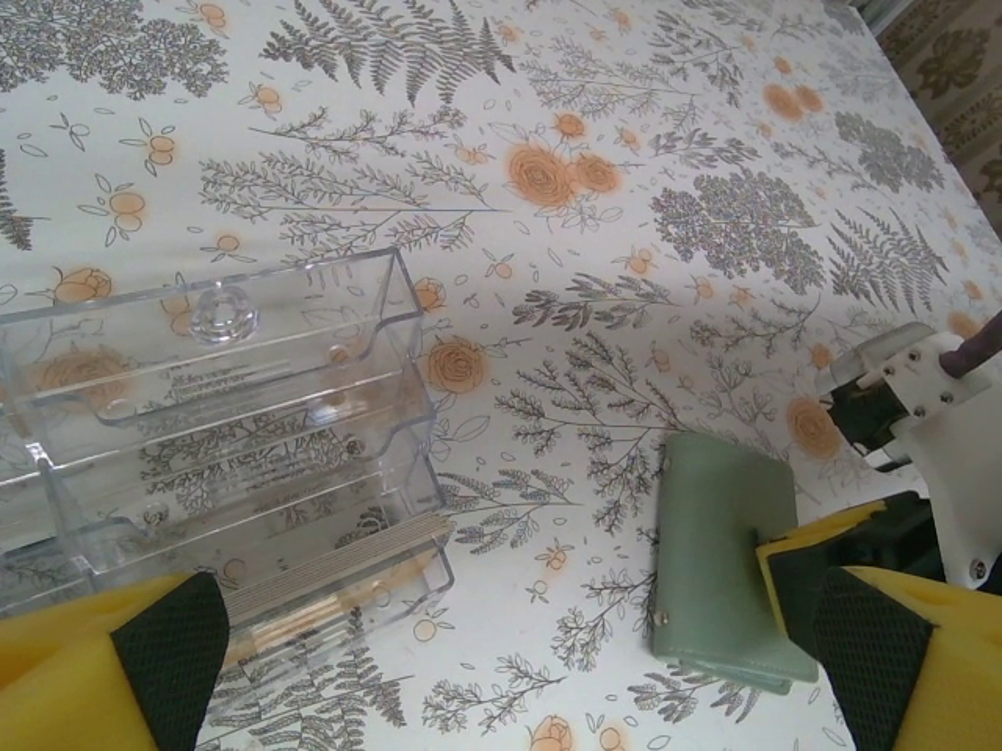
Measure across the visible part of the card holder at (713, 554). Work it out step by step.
Physical size ≈ 11.3 cm
Edge pixels: (730, 677), (742, 444)
Size in the image = √((742 − 730)² + (677 − 444)²) = 233 px
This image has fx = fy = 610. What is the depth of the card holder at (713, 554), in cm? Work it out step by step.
Depth = focal length × physical size / size in the image = 610 × 11.3 / 233 = 29.6 cm
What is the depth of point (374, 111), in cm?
33.3
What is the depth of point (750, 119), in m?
0.479
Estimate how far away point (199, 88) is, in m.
0.296
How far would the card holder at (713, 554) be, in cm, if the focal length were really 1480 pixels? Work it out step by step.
Depth = focal length × physical size / size in the image = 1480 × 11.3 / 233 = 71.8 cm
